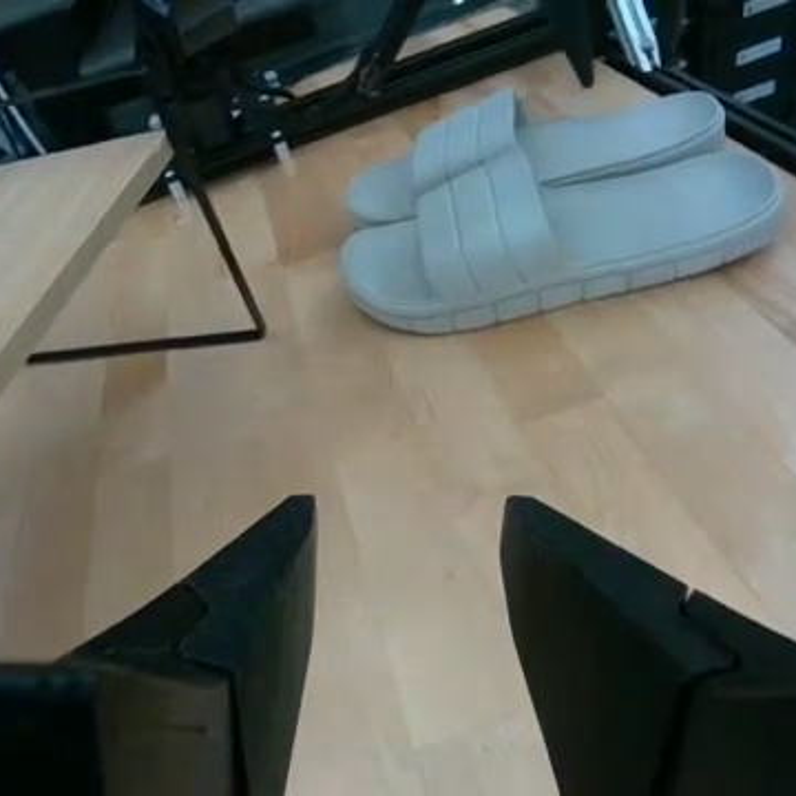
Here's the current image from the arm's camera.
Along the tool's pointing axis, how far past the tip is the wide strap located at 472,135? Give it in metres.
0.413
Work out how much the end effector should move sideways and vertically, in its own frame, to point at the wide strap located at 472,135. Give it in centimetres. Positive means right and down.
(7.5, -6.2)
